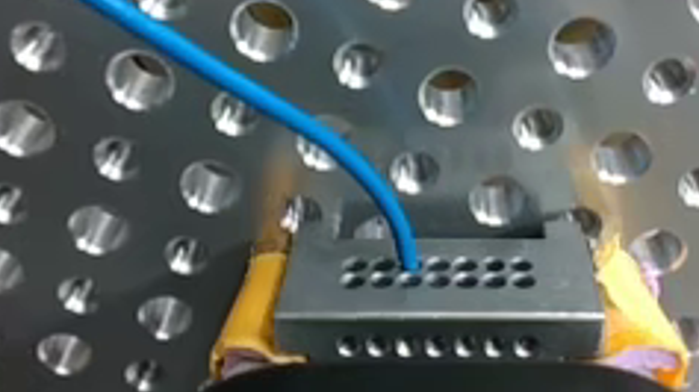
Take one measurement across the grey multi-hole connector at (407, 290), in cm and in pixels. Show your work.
Real span ≈ 4.1 cm
Edge pixels: (284, 290), (597, 290)
Span in pixels = 597 - 284 = 313 px
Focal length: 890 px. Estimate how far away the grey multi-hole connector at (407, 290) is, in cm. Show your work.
Depth = focal length * real span / span in pixels = 890 * 4.1 / 313 = 11.7 cm
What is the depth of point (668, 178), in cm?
13.8
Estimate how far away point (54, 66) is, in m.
0.127
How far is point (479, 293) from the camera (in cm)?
11.5
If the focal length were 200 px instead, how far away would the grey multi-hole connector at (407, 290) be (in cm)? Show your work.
Depth = focal length * real span / span in pixels = 200 * 4.1 / 313 = 2.6 cm
